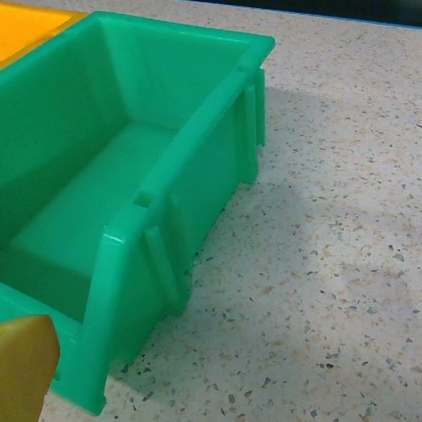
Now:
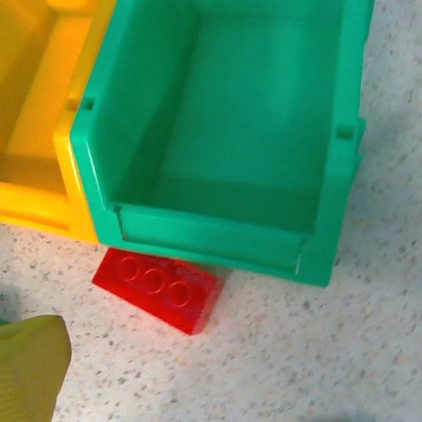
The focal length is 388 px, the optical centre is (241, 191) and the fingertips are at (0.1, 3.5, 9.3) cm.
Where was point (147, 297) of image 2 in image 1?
out of view
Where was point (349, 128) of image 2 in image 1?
[150, 195]
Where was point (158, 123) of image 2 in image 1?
[24, 189]
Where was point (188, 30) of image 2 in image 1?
[105, 122]
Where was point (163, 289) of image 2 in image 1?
out of view
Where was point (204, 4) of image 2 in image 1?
[131, 107]
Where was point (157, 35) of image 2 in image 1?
[54, 106]
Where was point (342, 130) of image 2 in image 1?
[143, 196]
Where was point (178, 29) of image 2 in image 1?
[90, 114]
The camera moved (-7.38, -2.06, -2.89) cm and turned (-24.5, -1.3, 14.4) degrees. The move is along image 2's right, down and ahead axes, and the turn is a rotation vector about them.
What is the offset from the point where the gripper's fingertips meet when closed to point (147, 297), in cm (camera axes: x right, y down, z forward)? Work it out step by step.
Match in image 1: out of view, so can't triangulate
Estimated depth ~ 20.3 cm
Right of the camera = (x - centre x) * depth / focal length = (147 - 241) * 20.3 / 388 = -4.9 cm
Down from the camera = (y - centre y) * depth / focal length = (297 - 191) * 20.3 / 388 = 5.5 cm
Offset = (right, down, depth) - fingertips = (-4.9, 5.5, 20.3) - (0.1, 3.5, 9.3) = (-5.0, 2.0, 11.0) cm
Between the fingers? no
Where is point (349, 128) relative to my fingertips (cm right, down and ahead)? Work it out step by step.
Match in image 1: (150, 195)
Lens distortion: small
With the camera's turn undone = (150, 195) rotated by (24.5, 1.3, -14.4) degrees = (135, 46)
Shift in x = 135 - 349 = -214 px
Pixels from centre = 135 - 241 = -106 px
Depth = (focal length * move right - pixels from centre * move ahead) / shift = (388 * (-7.38) - (-106) * (-2.89)) / (-214) = (-2863.44 - 306.34) / (-214) = -3169.78 / (-214) = 14.8 cm
Right of the camera = (x - centre x) * depth / focal length = (349 - 241) * 14.8 / 388 = 4.1 cm
Down from the camera = (y - centre y) * depth / focal length = (128 - 191) * 14.8 / 388 = -2.4 cm
Offset = (right, down, depth) - fingertips = (4.1, -2.4, 14.8) - (0.1, 3.5, 9.3) = (4.0, -5.9, 5.5) cm
Between the fingers? no
